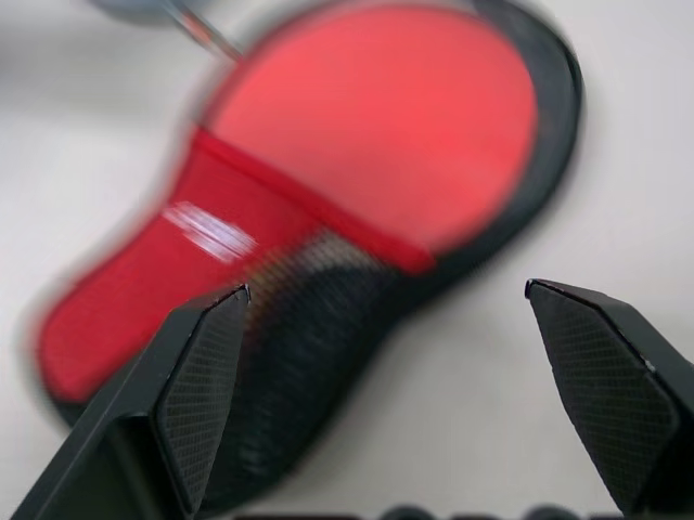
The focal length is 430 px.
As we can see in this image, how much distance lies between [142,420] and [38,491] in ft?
0.044

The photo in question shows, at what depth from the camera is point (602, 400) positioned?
0.073m

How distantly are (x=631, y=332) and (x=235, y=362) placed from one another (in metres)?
0.075

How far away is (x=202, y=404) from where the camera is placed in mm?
72

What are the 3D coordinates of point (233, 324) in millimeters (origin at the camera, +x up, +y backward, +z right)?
(-14, -91, -23)

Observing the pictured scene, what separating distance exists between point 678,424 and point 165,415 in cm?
7.0

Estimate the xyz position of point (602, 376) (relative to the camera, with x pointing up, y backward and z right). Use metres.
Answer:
(-0.020, -0.073, 0.045)

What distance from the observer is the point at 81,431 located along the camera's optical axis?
5.5 cm

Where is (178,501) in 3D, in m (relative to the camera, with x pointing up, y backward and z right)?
(-0.036, -0.063, -0.024)

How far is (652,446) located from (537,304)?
0.041 m

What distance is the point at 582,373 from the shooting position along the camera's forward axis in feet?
0.260

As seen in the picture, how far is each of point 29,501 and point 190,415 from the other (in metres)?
0.021

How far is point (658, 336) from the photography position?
0.225 feet

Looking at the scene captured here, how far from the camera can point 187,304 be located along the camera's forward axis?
82 millimetres

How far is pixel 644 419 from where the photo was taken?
63 millimetres

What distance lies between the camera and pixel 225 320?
8.5cm

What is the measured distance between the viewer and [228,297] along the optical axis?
3.49 inches
